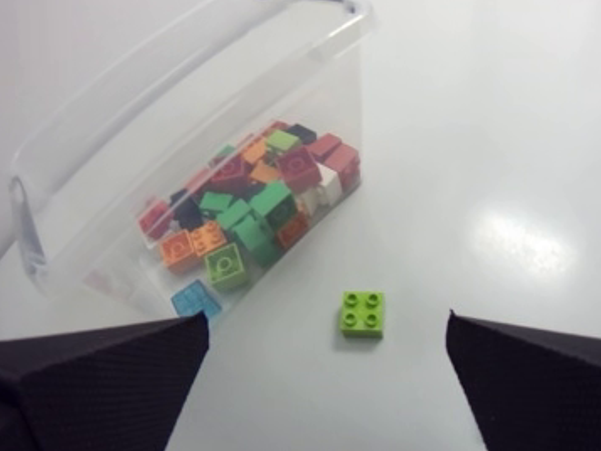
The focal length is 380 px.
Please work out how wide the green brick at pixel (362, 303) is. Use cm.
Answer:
3.1 centimetres.
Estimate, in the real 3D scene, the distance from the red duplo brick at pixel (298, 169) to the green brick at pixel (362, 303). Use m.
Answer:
0.113 metres.
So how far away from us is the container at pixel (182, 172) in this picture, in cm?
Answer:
18.8 centimetres.
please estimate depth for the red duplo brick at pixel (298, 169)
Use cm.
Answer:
28.8 centimetres.
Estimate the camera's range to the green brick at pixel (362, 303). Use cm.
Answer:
28.5 centimetres.
